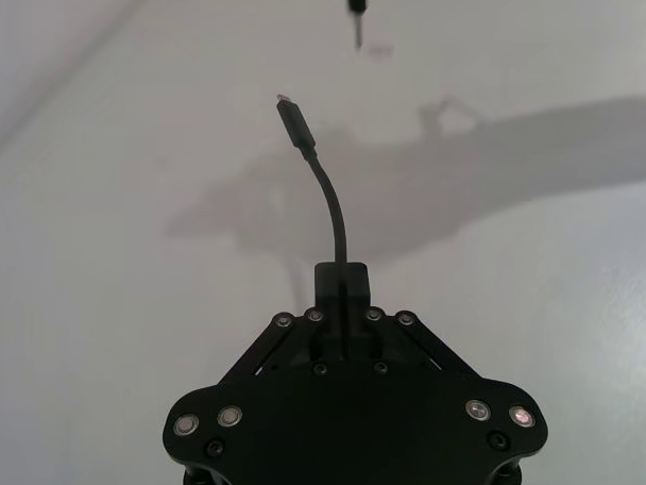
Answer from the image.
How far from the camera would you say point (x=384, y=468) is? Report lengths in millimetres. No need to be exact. 90 mm
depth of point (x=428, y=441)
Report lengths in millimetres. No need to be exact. 95 mm
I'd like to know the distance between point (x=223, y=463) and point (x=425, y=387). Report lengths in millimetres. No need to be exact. 53 mm
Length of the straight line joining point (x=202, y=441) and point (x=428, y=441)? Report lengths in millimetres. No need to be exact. 52 mm
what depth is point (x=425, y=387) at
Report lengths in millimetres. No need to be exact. 109 mm
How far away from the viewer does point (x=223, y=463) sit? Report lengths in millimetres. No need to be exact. 92 mm
